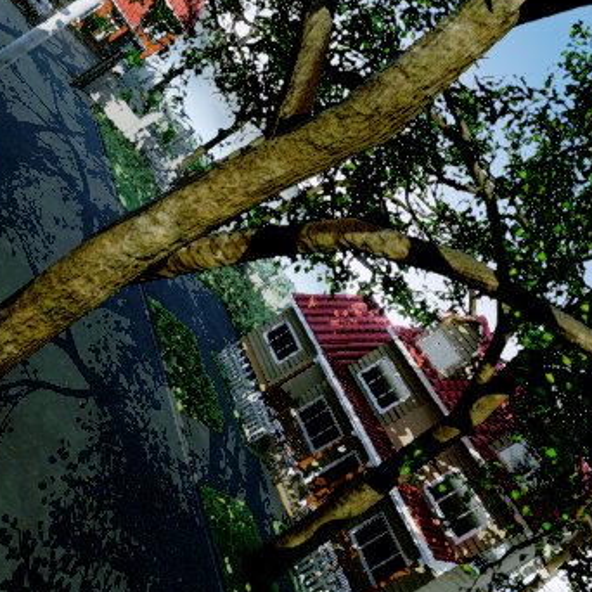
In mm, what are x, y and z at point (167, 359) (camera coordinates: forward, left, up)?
(16540, 3851, -1819)

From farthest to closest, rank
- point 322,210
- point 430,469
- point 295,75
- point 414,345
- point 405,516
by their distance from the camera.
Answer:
point 414,345, point 430,469, point 405,516, point 322,210, point 295,75

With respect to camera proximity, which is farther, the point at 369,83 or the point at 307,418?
the point at 307,418

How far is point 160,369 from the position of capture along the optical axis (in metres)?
15.8

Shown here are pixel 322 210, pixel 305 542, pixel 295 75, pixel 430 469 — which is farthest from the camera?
pixel 430 469

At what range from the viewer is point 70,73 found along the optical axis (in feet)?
86.5

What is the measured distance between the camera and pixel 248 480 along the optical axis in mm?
17087

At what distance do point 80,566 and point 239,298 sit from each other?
85.0ft

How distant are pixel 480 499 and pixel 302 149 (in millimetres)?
17367

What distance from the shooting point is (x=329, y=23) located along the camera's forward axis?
17.4 ft

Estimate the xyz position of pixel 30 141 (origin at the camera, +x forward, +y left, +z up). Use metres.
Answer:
(16.06, 7.99, 4.69)

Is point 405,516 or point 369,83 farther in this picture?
point 405,516

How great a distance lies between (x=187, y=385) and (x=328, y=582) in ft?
23.9

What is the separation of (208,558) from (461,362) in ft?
41.4

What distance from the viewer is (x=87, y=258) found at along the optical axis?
4.72 m

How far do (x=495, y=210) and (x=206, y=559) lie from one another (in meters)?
10.2

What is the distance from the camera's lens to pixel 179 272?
16.6ft

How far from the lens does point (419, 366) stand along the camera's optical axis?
21521mm

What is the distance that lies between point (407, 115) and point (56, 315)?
3.54 m

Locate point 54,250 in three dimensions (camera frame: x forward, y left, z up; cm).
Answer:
(1347, 599, 117)

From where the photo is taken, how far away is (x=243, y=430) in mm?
19303

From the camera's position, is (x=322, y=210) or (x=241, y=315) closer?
(x=322, y=210)

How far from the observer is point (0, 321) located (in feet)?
16.1
